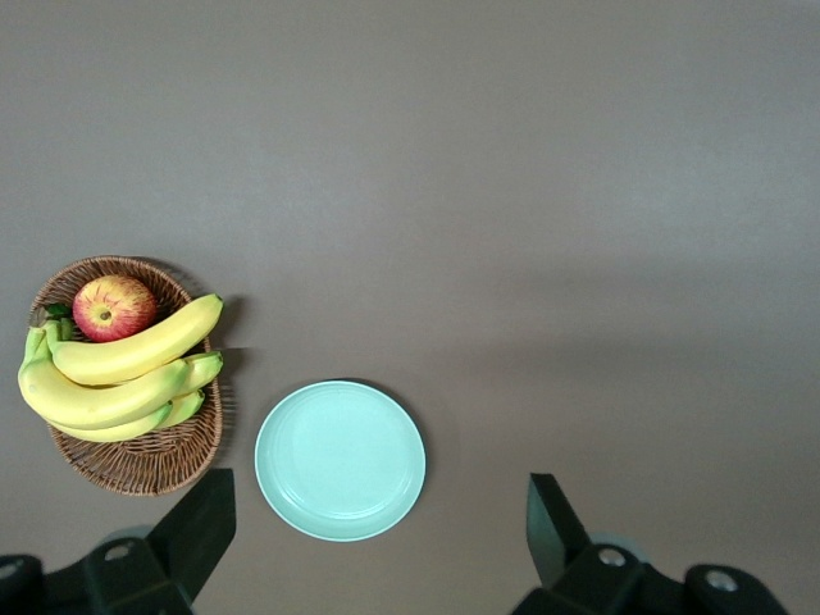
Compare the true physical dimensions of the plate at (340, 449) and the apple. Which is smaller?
The apple

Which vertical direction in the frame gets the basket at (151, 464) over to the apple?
Up

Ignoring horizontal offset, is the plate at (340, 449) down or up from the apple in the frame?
Down

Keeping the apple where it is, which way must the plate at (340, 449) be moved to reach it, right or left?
Left

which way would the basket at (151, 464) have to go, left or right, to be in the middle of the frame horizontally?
Right

